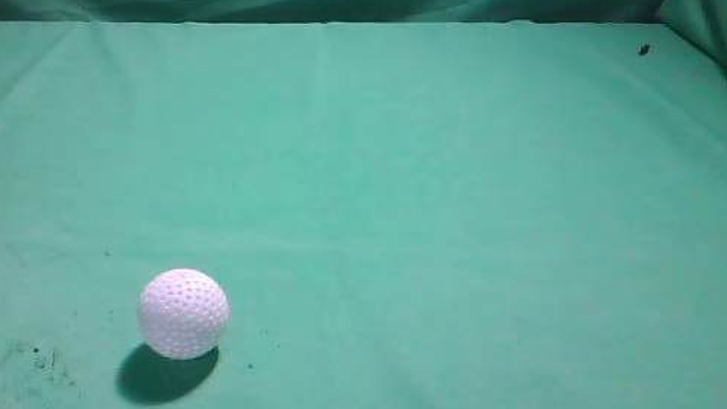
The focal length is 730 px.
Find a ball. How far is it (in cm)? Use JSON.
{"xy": [186, 314], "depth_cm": 30.5}
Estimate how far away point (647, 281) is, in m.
0.358
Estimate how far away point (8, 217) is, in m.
0.427
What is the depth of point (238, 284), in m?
0.369
